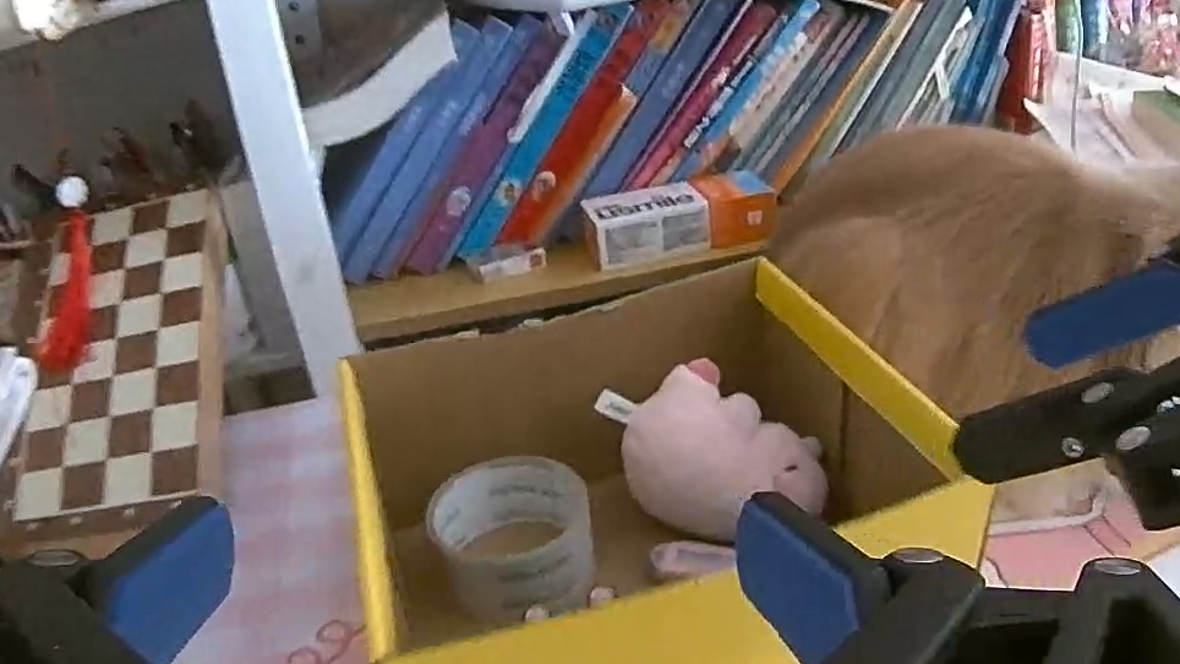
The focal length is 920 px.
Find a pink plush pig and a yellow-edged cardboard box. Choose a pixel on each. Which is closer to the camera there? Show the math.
Pink plush pig: pixel (719, 447), depth ≈ 43.6 cm
Yellow-edged cardboard box: pixel (682, 656), depth ≈ 29.9 cm
Comparison: 29.9 < 43.6
Answer: yellow-edged cardboard box
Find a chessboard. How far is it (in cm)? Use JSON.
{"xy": [125, 349], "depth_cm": 56.2}
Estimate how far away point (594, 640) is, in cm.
28.7
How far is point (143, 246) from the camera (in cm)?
62.0
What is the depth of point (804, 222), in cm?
54.4
